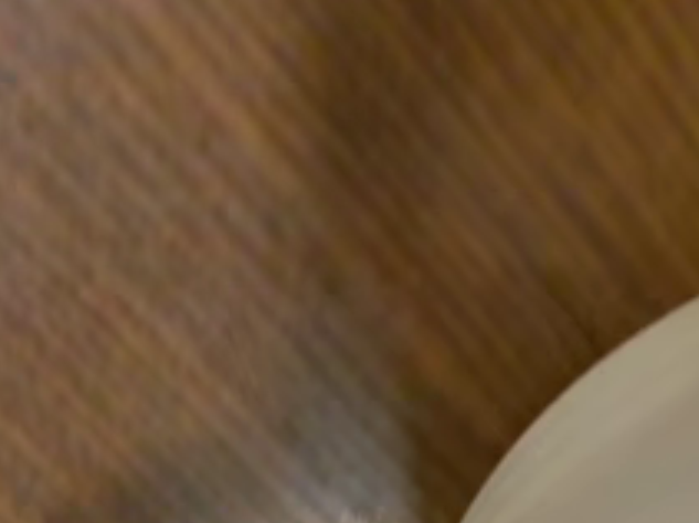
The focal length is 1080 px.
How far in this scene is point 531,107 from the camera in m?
0.090

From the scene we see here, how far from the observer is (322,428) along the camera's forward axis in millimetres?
104

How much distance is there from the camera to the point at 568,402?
96 mm

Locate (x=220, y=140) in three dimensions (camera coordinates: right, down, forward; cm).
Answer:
(-1.1, -1.0, 9.4)

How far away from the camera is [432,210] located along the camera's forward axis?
94 mm

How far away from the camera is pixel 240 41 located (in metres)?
0.090

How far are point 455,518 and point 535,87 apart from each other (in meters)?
0.044

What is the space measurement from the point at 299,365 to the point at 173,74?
29 millimetres

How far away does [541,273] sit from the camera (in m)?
0.096

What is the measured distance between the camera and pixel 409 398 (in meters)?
0.102

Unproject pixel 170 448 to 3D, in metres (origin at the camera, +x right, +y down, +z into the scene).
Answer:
(-0.017, 0.018, 0.107)

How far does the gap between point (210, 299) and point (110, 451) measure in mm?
20

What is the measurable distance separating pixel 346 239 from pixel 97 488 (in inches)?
1.46

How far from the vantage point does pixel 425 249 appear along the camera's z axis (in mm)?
96

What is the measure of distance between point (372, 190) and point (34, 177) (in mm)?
30

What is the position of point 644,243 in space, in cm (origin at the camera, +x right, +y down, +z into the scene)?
(2.6, -0.2, 9.4)

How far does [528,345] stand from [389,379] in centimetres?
1.3

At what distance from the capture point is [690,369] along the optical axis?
83mm
